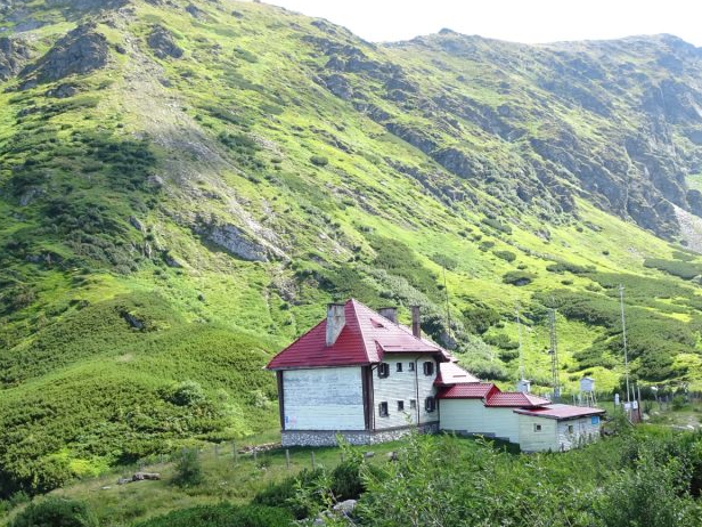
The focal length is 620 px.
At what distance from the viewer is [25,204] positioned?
66901 millimetres

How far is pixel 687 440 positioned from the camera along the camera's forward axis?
2136 centimetres

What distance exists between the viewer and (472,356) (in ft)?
206

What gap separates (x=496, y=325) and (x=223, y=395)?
42.3 meters

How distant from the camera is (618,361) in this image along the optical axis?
64.5 metres

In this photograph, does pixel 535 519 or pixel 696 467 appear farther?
pixel 696 467

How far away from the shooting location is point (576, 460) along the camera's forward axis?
22456 mm

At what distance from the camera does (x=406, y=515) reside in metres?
5.70

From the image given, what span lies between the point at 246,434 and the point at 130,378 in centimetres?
825

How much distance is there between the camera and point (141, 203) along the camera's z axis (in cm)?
6830

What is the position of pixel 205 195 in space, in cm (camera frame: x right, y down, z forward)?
(-1669, -758, 7596)

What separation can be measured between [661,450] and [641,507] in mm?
5676

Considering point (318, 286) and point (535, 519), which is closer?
point (535, 519)

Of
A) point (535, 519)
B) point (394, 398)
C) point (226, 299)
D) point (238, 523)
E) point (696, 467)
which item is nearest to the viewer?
point (535, 519)

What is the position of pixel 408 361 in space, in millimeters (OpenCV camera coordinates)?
(3279, 5534, 34431)

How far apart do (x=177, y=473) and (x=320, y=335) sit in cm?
1151

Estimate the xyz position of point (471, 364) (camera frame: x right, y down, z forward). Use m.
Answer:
(11.96, 10.07, 60.12)

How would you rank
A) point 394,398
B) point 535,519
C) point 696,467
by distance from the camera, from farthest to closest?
1. point 394,398
2. point 696,467
3. point 535,519

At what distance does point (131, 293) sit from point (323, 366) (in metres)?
25.6

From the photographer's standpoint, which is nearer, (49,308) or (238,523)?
(238,523)

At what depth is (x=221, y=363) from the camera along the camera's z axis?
4450 cm

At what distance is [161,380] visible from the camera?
132 ft

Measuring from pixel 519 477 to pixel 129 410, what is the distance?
32.9 metres
